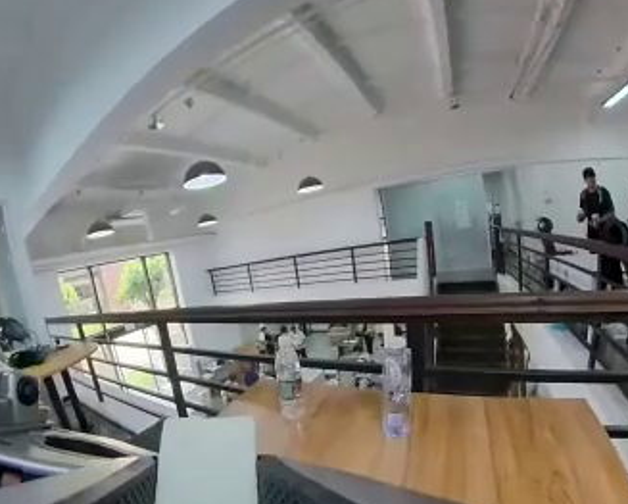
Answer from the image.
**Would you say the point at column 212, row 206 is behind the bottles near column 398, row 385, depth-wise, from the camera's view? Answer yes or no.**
yes

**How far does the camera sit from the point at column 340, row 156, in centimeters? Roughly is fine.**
about 626 cm

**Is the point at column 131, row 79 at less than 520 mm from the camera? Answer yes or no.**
no

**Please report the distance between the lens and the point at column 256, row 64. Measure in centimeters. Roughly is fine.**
about 364 cm

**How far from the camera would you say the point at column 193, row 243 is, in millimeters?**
about 6856 mm

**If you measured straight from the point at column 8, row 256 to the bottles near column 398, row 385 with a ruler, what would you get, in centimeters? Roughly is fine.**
about 352 cm

